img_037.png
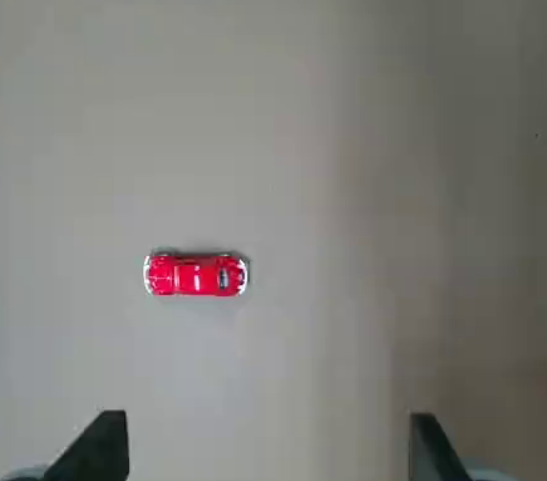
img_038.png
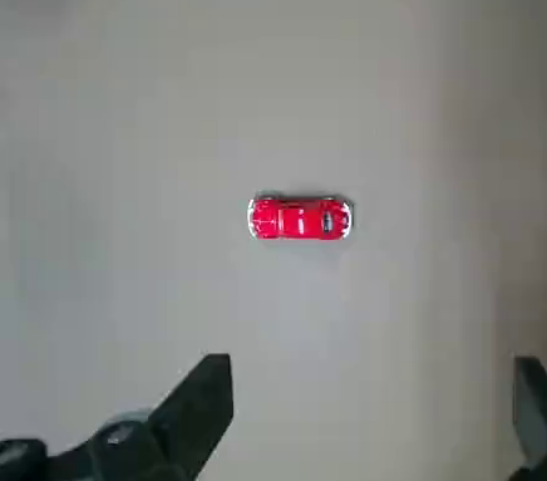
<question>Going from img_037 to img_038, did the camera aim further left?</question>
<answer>Yes</answer>
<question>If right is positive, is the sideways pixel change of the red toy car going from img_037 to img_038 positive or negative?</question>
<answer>Positive</answer>
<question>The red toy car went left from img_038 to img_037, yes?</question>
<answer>Yes</answer>
